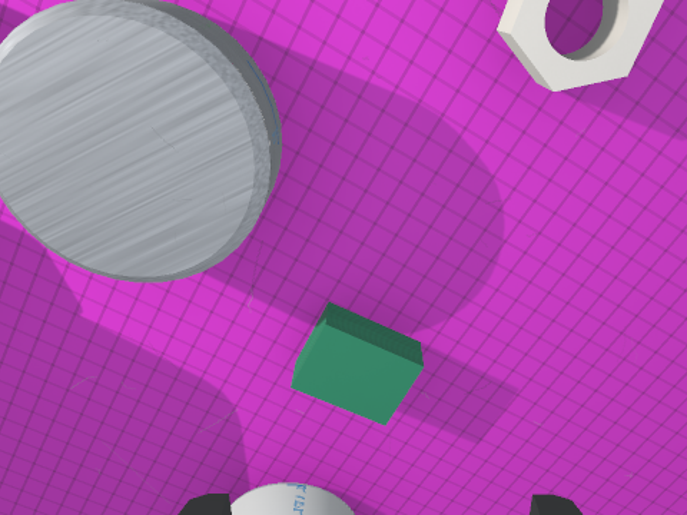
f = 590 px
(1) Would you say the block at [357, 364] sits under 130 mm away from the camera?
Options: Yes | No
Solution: No
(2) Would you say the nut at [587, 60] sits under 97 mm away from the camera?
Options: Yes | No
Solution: No
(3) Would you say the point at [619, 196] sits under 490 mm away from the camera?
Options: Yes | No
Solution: Yes
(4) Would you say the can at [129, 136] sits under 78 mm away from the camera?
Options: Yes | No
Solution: No
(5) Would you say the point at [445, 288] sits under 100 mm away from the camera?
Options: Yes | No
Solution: No
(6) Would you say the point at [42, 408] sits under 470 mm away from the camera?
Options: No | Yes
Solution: Yes
